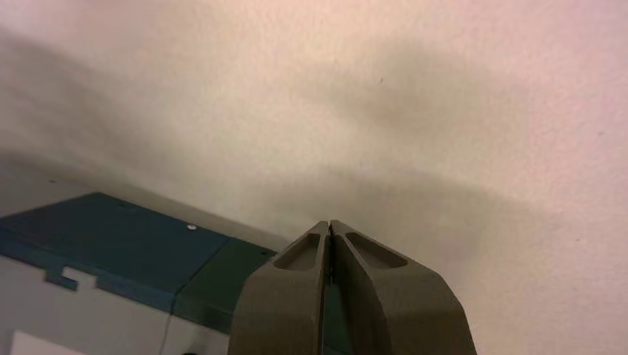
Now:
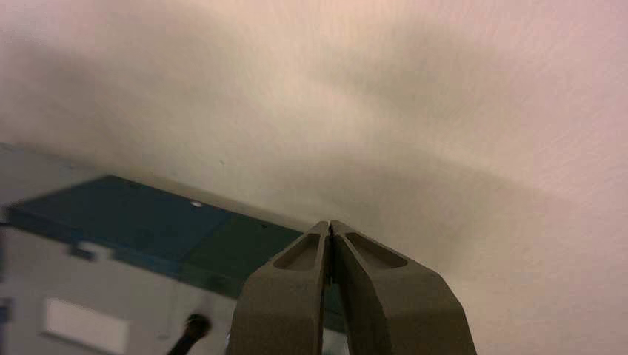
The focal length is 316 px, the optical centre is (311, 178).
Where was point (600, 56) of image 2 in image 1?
[541, 199]
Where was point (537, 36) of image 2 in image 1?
[487, 179]
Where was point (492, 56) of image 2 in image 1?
[448, 194]
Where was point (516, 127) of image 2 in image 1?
[473, 257]
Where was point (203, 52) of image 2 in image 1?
[182, 178]
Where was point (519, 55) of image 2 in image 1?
[472, 194]
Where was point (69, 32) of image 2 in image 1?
[54, 154]
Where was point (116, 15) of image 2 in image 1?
[101, 141]
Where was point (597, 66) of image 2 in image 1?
[539, 207]
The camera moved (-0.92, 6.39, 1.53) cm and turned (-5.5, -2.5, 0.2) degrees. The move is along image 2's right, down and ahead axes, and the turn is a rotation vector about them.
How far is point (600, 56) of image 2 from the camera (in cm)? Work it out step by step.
In image 1: (541, 199)
Lens distortion: small
With the camera's turn undone = (541, 199) rotated by (5.5, 2.5, -0.2) degrees = (562, 168)
Shift in y = 168 − 56 = 112 px
Pixels from centre = 168 − 178 = -10 px
Depth = (focal length × move down − pixels from centre × move ahead) / shift = (316 × 6.39 − (-10) × 1.53) / 112 = (2019.24 − (-15.3)) / 112 = 2034.54 / 112 = 18.2 cm
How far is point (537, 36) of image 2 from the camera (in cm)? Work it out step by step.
In image 1: (487, 179)
Lens distortion: small
With the camera's turn undone = (487, 179) rotated by (5.5, 2.5, -0.2) degrees = (506, 148)
Shift in y = 148 − 36 = 112 px
Pixels from centre = 148 − 178 = -30 px
Depth = (focal length × move down − pixels from centre × move ahead) / shift = (316 × 6.39 − (-30) × 1.53) / 112 = (2019.24 − (-45.9)) / 112 = 2065.14 / 112 = 18.4 cm
